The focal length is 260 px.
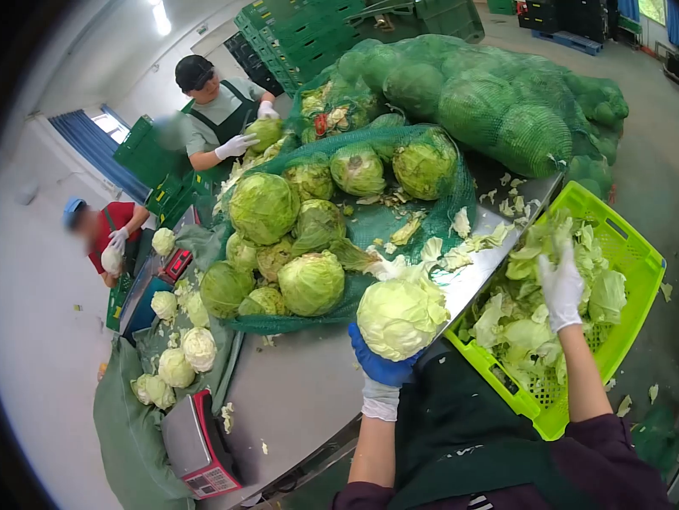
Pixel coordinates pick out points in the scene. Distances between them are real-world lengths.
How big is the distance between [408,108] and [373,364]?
25.22 inches

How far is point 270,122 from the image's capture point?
1.04 metres

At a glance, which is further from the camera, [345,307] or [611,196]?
[611,196]

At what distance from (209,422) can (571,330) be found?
2.995 ft

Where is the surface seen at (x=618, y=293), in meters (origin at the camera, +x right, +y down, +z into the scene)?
(0.597, 0.075, 0.309)

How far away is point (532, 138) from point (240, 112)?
1.24m

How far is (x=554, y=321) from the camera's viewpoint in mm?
292

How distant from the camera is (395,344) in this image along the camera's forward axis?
1.186 feet

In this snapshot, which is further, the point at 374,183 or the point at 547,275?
the point at 374,183

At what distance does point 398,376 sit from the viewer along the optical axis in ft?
1.32

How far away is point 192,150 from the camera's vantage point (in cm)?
110.1

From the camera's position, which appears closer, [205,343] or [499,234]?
[499,234]

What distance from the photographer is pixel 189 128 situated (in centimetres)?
108.4

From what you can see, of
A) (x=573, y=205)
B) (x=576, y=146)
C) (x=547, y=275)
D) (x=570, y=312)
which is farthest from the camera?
(x=573, y=205)

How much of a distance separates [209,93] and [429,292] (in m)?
1.27

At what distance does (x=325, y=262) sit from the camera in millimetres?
562

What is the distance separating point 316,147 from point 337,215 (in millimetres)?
194

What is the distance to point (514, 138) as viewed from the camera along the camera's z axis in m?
0.35

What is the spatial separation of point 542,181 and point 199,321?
108.3 centimetres

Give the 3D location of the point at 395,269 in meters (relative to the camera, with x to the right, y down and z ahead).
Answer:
(0.127, 0.032, 0.581)

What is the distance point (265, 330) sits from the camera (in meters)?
0.59

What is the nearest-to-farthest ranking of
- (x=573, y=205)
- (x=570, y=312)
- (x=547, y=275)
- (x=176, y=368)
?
(x=570, y=312)
(x=547, y=275)
(x=573, y=205)
(x=176, y=368)

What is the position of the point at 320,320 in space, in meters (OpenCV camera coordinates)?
(-0.043, 0.139, 0.547)
